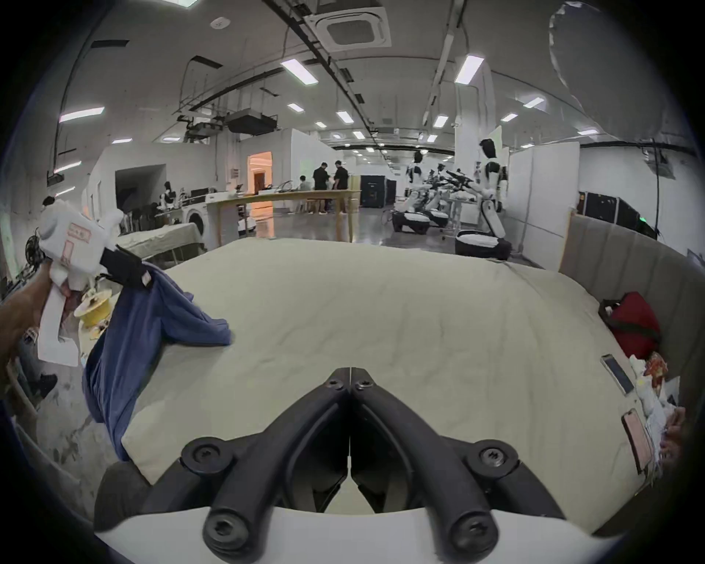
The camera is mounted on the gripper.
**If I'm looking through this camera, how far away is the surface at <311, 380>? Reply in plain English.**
It's roughly 296 mm from the lens.

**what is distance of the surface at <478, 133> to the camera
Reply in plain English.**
About 3932 mm.

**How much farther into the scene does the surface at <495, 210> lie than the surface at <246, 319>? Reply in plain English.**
The surface at <495, 210> sits 1566 mm further back.

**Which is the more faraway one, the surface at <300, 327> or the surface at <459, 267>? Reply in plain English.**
That's the surface at <459, 267>.

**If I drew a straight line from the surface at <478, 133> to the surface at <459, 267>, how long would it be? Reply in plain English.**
Roughly 5756 mm in a straight line.

